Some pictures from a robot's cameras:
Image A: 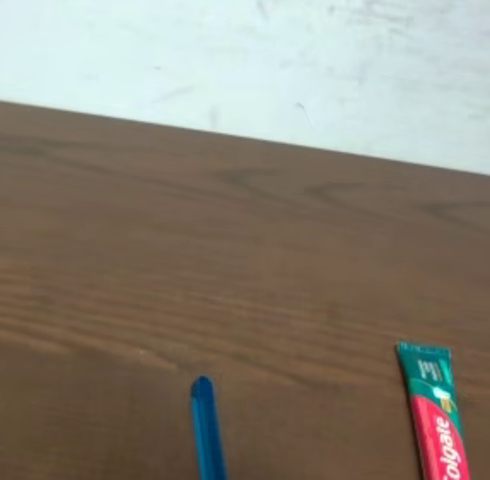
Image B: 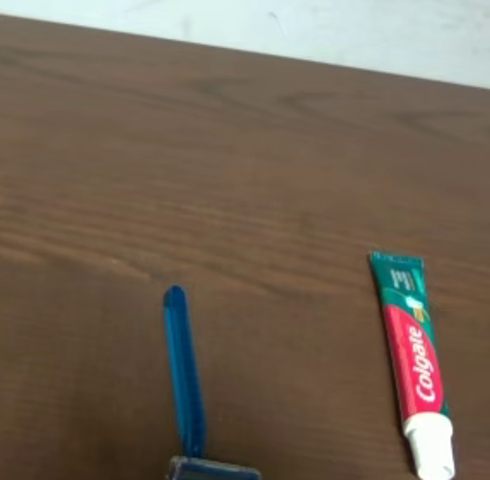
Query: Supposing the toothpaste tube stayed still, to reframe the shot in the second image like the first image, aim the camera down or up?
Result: up
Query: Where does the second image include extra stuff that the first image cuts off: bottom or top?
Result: bottom
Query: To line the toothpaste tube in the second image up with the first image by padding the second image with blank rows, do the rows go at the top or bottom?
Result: top
